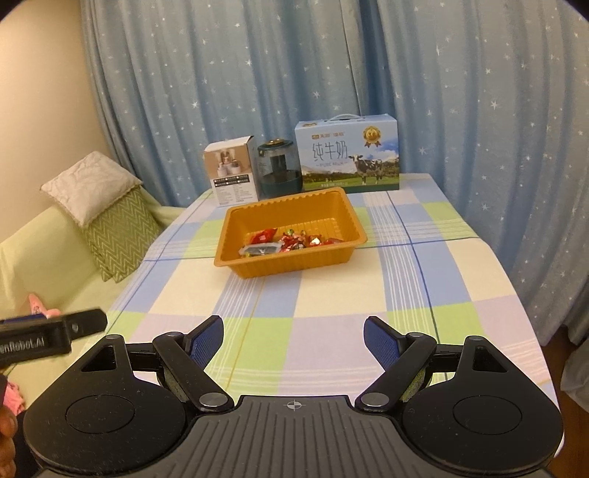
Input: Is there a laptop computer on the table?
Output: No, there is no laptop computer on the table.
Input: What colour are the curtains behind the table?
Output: The curtains are blue.
Input: How far does the camera sit from the spot at pixel (465,256)? Give it in metres.
Output: 0.46 m
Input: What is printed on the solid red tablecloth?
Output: The tablecloth is not solid red; it has a pastel checked pattern.
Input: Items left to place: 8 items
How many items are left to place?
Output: There are 8 items left to place.
